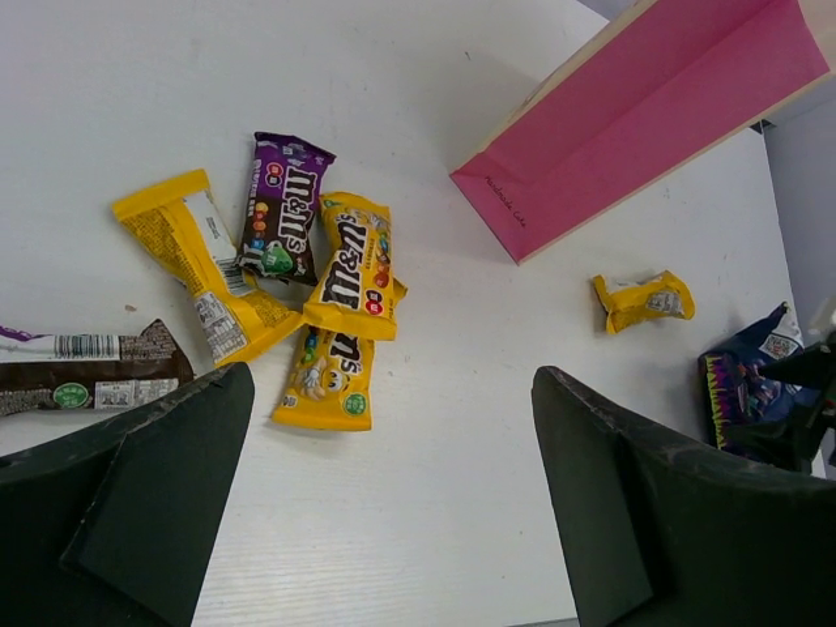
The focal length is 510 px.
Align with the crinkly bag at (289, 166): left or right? Left.
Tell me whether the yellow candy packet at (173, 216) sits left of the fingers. yes
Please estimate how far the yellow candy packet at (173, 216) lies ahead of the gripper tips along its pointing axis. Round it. Estimated 17 centimeters.
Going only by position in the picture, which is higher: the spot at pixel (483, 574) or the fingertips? The fingertips are higher in the picture.
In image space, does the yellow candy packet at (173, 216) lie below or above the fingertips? In the camera image, the yellow candy packet at (173, 216) is above the fingertips.
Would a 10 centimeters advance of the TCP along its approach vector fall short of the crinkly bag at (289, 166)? yes
